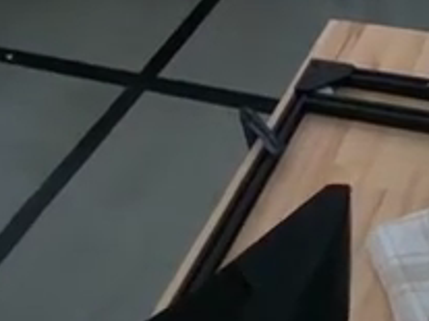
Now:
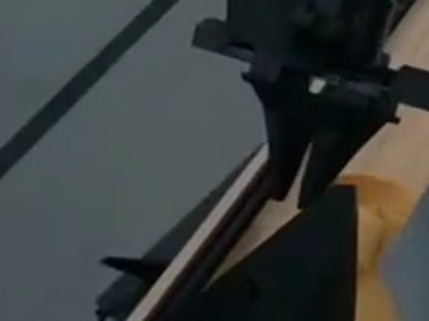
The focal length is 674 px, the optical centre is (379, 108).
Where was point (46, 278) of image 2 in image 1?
out of view
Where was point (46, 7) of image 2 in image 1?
out of view
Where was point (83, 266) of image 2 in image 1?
out of view
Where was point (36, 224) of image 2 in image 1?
out of view
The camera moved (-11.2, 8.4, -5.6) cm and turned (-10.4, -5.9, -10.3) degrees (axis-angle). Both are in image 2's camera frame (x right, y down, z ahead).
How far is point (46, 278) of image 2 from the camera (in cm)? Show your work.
Same point in image 1: out of view, so can't triangulate
Depth by eye ≈ 152.4 cm
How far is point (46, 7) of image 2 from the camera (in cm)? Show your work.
Same point in image 1: out of view, so can't triangulate
Depth by eye ≈ 208.0 cm
